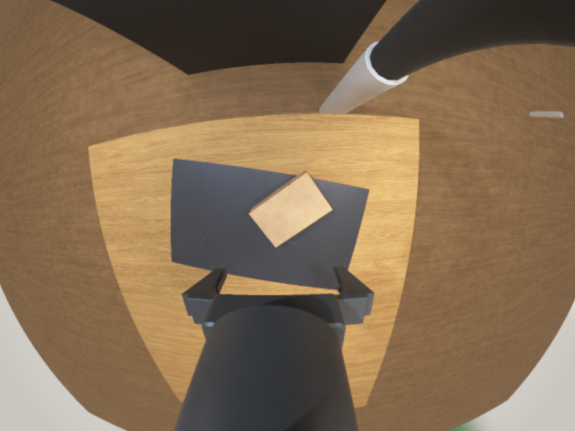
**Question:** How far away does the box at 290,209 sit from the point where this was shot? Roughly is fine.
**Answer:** 39 cm

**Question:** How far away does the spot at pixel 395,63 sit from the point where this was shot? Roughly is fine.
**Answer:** 27 cm

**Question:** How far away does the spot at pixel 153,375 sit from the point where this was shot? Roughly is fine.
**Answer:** 160 cm

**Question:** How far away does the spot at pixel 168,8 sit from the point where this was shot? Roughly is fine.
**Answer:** 38 cm

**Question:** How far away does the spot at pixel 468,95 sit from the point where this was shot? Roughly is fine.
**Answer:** 92 cm

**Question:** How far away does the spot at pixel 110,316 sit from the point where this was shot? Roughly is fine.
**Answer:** 139 cm

